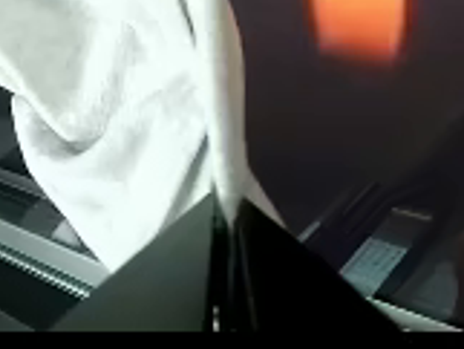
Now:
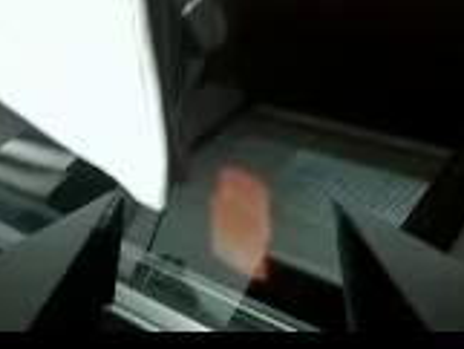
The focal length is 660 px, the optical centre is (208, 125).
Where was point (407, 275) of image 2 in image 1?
on the gripper
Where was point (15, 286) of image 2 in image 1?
on the gripper
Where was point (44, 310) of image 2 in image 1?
on the gripper
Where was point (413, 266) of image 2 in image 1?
on the gripper
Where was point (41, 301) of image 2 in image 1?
on the gripper
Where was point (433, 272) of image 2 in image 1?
on the gripper
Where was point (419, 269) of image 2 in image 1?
on the gripper
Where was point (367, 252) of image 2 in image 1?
on the gripper
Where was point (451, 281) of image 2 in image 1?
on the gripper
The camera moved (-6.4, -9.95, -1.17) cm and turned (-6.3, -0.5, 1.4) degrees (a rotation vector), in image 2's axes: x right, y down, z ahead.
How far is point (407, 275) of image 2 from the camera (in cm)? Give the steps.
In image 1: it moves with the camera, so can't triangulate
Depth ≈ 11.8 cm
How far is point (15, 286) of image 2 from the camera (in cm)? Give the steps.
In image 1: it moves with the camera, so can't triangulate
Depth ≈ 11.2 cm
